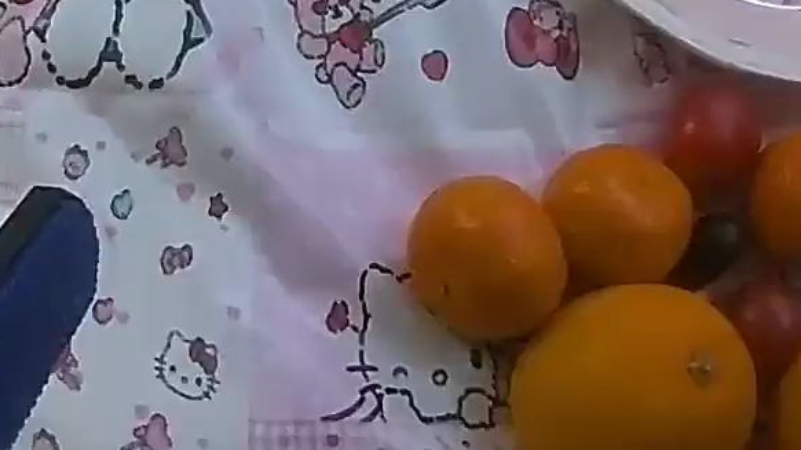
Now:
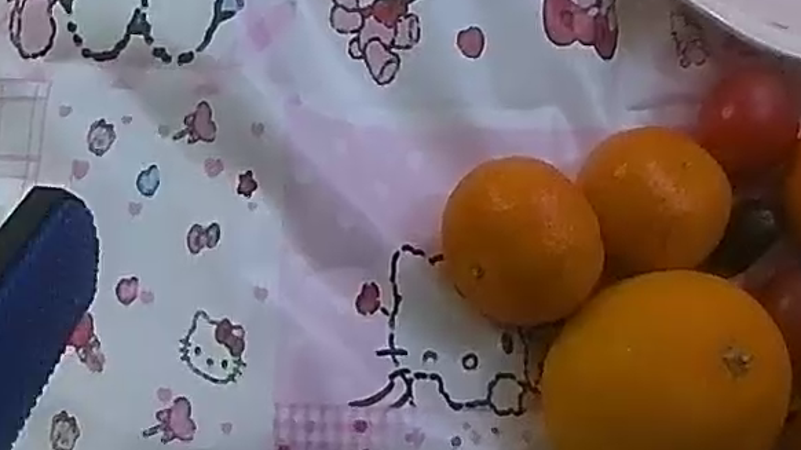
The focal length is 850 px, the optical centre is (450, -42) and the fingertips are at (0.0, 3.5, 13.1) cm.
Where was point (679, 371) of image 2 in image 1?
[650, 380]
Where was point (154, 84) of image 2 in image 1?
[126, 110]
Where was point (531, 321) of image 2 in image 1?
[499, 336]
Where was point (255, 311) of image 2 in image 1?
[228, 330]
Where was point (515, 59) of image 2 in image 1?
[479, 81]
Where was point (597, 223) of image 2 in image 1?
[560, 240]
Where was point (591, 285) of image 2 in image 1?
[555, 300]
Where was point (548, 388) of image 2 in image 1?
[517, 402]
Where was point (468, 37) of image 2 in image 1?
[432, 61]
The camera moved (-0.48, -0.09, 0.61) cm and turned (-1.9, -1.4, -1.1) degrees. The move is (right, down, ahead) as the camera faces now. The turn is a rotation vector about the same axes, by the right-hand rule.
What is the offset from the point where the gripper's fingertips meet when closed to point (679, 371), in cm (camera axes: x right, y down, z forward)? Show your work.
In image 1: (650, 380)
Lens distortion: too large to triangulate
Depth by eye: about 17.1 cm
Right of the camera: about 5.2 cm
Down from the camera: about 9.3 cm
Offset = (right, down, depth) - fingertips = (5.2, 9.3, 17.1) - (0.0, 3.5, 13.1) = (5.2, 5.8, 4.0) cm
Between the fingers? no
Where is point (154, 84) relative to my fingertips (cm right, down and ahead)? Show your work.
In image 1: (126, 110)
Lens distortion: too large to triangulate
Depth by eye: about 22.6 cm
Right of the camera: about -8.3 cm
Down from the camera: about 3.5 cm
Offset = (right, down, depth) - fingertips = (-8.3, 3.5, 22.6) - (0.0, 3.5, 13.1) = (-8.3, 0.0, 9.5) cm
Between the fingers? no
